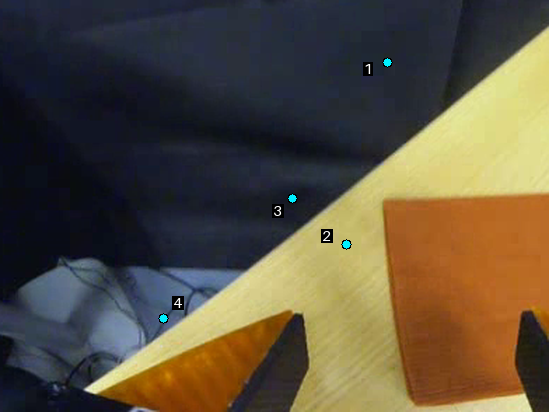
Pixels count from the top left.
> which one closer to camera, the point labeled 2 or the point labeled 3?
The point labeled 2 is closer to the camera.
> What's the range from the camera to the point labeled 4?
Approximately 0.960 metres.
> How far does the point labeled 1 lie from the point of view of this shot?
Roughly 0.586 metres.
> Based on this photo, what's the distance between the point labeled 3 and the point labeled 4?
Around 0.425 metres.
